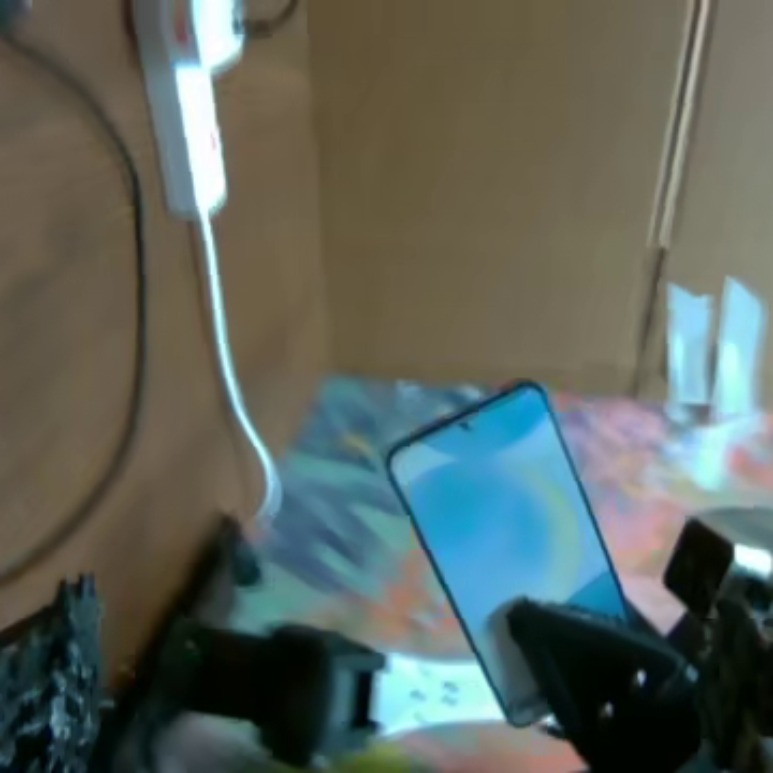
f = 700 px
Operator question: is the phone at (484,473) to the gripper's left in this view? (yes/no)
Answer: No.
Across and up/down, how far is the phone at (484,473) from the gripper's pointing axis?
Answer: Right: 3.1cm; down: 9.3cm.
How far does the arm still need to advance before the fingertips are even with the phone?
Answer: Approx. 18.4cm.
